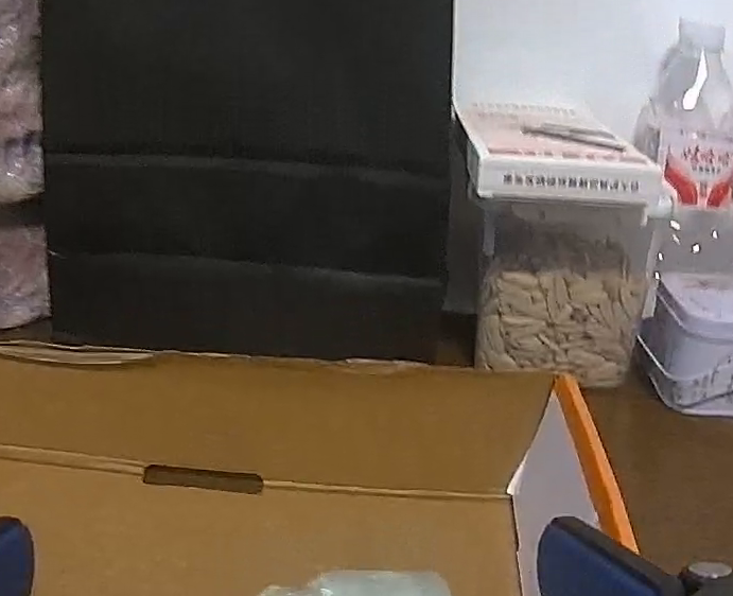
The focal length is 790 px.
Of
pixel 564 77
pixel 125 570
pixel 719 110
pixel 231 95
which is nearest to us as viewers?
pixel 125 570

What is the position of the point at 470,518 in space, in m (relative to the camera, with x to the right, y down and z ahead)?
(0.048, 0.100, 0.350)

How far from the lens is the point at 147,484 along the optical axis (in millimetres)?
359

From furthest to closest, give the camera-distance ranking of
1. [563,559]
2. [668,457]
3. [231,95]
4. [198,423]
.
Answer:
[231,95] → [668,457] → [198,423] → [563,559]

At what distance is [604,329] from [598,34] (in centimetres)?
20.4

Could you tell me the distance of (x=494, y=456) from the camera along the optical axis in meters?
0.354

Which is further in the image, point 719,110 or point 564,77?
point 564,77

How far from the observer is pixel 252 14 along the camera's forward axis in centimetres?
41.8

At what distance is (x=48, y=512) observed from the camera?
0.334 m

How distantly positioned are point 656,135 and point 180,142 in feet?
0.993

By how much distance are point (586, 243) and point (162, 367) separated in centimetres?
23.9

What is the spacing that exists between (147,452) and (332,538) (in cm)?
10.0

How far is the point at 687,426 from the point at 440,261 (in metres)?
0.175

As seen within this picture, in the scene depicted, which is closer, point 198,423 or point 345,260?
point 198,423

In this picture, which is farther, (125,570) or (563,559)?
(125,570)

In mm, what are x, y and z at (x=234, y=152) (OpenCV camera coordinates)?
(-75, -85, 448)

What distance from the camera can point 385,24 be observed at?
406 millimetres

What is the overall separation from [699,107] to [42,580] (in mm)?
465

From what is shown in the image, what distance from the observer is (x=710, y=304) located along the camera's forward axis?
1.459 feet

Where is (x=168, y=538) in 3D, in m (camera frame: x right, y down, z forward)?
(-0.085, 0.105, 0.326)

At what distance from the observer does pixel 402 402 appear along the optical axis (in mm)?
344

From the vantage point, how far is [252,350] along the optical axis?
1.594 feet

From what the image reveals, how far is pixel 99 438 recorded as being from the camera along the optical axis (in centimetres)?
36.3
